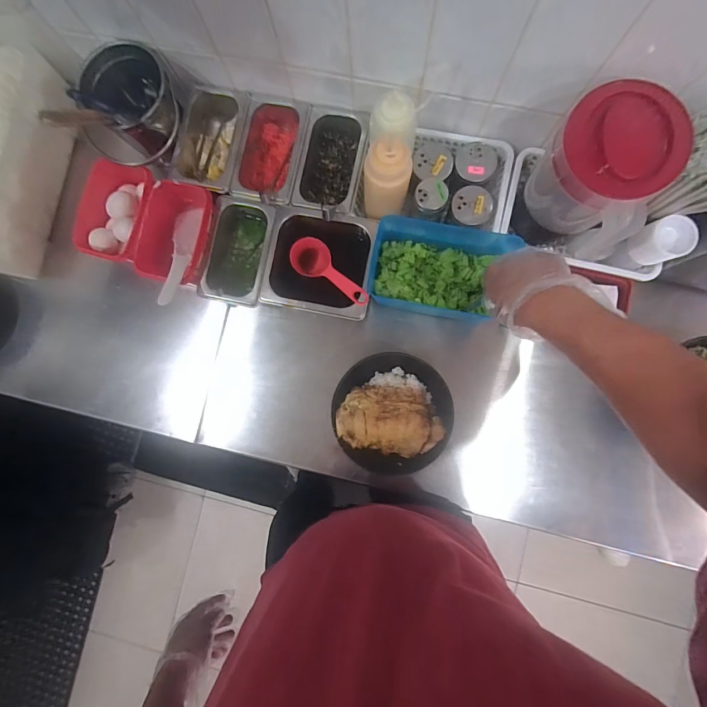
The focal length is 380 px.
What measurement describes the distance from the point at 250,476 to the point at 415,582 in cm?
127.4

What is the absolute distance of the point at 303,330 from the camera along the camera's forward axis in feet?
2.183

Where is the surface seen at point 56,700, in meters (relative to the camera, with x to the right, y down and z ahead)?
(-1.132, 1.323, 1.425)

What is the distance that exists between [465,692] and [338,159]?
70.2 centimetres

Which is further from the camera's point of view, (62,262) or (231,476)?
(231,476)

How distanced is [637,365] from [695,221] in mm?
337

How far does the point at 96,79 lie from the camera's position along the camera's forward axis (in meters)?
0.574

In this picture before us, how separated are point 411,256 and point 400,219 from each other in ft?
0.225

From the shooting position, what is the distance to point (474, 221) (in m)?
0.577

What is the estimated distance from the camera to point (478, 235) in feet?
1.924

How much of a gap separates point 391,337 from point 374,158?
0.289 m

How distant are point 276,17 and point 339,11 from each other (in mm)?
89

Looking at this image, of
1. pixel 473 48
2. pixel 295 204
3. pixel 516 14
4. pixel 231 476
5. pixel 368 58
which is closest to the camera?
pixel 516 14

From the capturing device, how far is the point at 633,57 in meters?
0.420

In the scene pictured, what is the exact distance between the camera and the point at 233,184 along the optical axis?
2.029ft

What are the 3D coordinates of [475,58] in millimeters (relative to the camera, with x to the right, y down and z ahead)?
(151, -366, 470)

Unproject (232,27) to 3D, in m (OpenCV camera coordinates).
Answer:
(-0.164, -0.444, 0.512)

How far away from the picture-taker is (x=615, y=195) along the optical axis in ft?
1.433

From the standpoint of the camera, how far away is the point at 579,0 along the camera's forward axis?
378 mm

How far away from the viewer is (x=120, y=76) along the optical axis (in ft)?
1.936

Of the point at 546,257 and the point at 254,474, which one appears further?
the point at 254,474

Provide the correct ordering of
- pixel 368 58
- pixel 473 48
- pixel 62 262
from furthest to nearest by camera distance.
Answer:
pixel 62 262 > pixel 368 58 > pixel 473 48

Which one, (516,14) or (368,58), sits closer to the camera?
(516,14)
